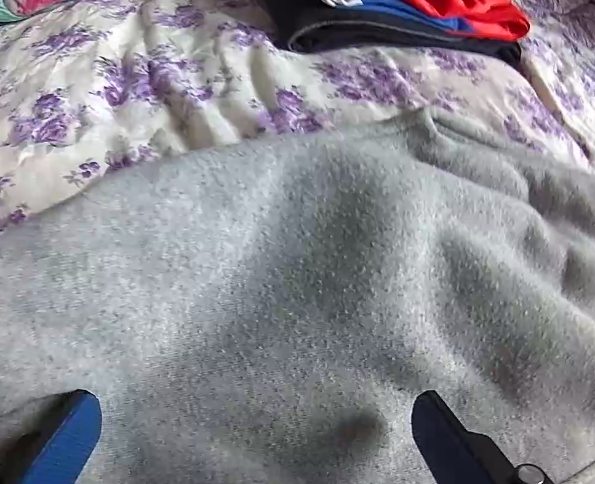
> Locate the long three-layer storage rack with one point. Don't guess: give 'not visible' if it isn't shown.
not visible
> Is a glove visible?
nope
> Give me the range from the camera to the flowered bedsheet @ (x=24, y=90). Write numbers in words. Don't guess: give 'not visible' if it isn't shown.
one hundred eighty-four millimetres
